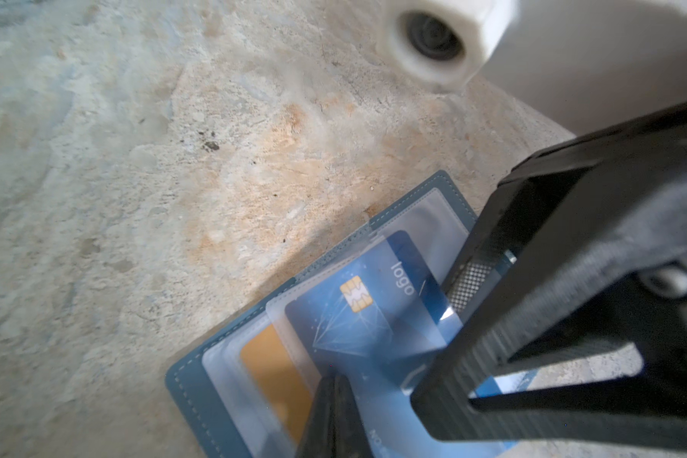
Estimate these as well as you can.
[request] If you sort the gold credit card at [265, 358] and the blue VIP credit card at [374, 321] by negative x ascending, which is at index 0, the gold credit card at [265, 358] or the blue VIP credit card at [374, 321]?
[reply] the blue VIP credit card
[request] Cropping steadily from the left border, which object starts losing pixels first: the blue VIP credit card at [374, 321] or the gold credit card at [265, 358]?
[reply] the gold credit card
